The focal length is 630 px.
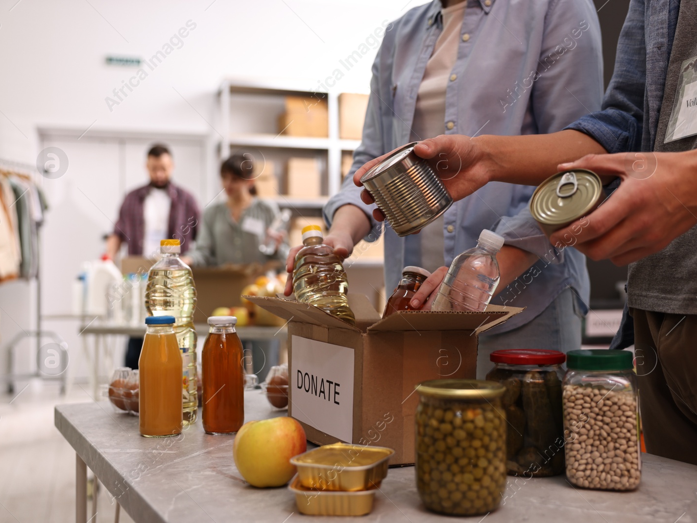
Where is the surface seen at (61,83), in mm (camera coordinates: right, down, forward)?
(-2432, -1509, 5302)

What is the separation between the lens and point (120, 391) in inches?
45.9

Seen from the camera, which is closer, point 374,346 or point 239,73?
point 374,346

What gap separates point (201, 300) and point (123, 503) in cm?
220

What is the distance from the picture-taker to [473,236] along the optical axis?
121 centimetres

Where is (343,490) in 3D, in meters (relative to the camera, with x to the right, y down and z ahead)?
(-0.01, 0.25, 0.69)

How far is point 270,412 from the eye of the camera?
47.2 inches

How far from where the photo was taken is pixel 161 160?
461cm

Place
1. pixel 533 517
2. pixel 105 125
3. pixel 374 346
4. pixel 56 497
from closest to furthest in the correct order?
pixel 533 517, pixel 374 346, pixel 56 497, pixel 105 125

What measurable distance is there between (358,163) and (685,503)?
930mm

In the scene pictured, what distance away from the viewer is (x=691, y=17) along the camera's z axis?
2.97 feet

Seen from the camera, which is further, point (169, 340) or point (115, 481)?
point (169, 340)

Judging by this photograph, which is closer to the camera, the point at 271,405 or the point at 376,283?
the point at 271,405

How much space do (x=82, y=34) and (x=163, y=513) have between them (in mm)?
5553

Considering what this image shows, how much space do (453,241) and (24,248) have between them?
14.9 feet

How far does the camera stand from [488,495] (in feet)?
2.19

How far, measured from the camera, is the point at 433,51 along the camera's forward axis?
1298mm

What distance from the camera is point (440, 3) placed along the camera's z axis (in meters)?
1.31

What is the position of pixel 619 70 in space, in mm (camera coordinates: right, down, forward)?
(456, -322, 1054)

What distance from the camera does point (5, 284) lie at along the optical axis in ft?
17.0

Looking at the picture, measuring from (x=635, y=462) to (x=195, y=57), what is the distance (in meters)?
5.52

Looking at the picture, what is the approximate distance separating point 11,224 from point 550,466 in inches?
188

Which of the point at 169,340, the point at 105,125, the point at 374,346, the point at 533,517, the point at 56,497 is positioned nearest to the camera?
the point at 533,517
